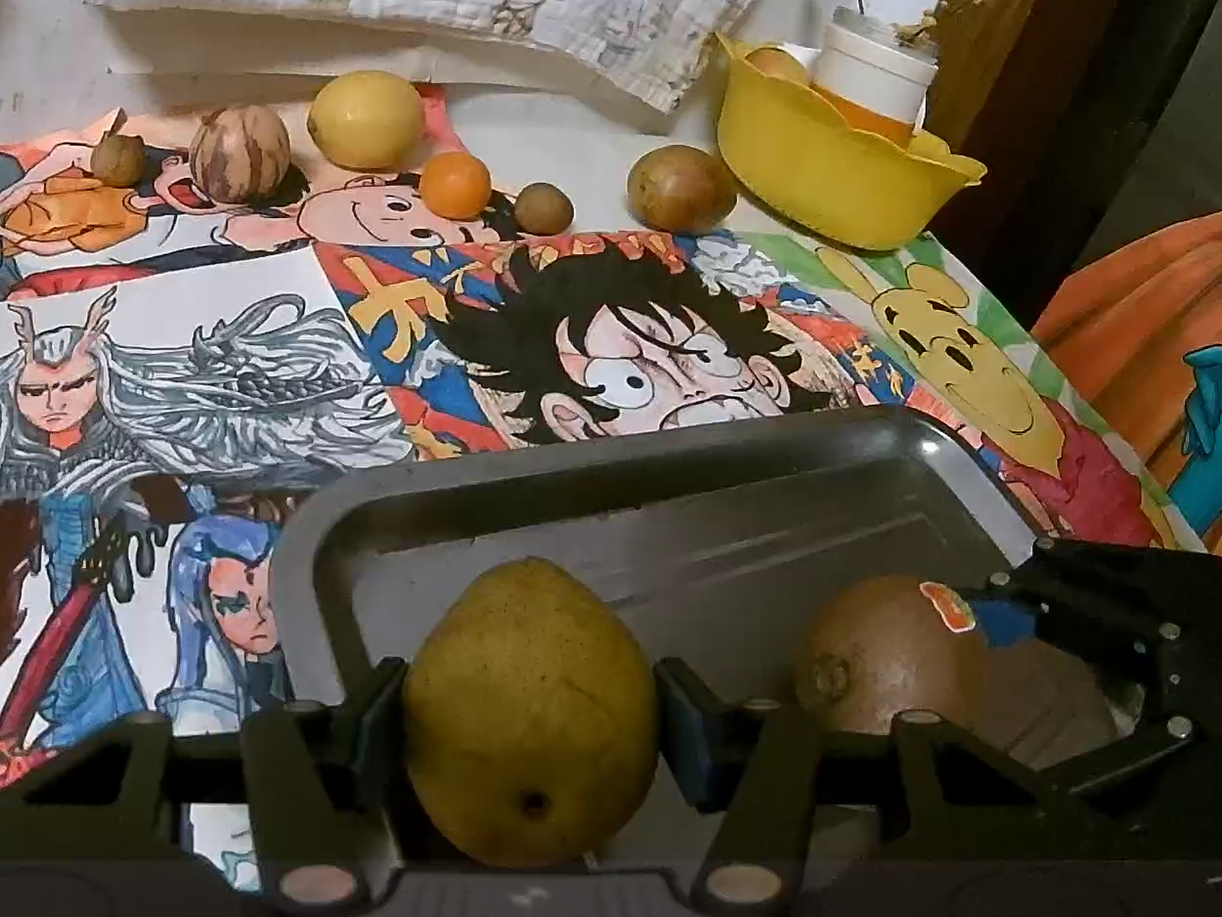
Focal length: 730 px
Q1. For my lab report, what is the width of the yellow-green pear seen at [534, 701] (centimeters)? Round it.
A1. 5 centimeters

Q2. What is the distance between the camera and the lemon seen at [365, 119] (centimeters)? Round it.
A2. 32 centimeters

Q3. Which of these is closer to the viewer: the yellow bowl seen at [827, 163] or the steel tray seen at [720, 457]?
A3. the steel tray

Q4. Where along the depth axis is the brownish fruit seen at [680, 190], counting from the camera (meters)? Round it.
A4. 0.36 meters

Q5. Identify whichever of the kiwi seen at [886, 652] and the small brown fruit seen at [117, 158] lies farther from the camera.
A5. the small brown fruit

